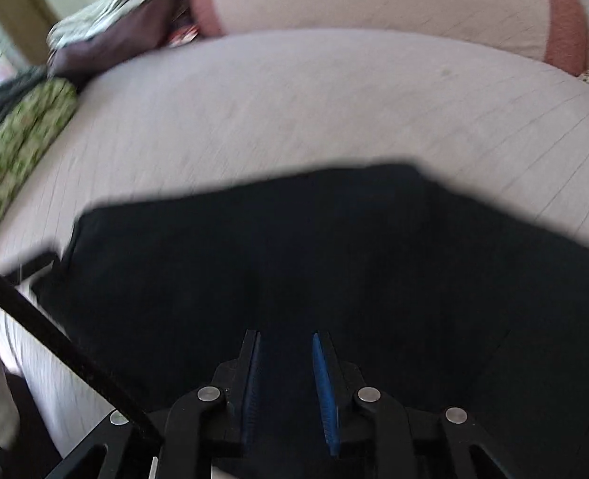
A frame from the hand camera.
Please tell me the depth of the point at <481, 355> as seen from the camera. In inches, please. ~5.1 in
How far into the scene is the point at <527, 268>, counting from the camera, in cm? ~14.4 cm
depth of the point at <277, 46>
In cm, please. ~38.3 cm
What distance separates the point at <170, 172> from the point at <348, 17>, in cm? ~40.4 cm
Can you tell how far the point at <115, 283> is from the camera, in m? ~0.193 m
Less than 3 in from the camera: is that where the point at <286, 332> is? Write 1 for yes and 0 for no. 0
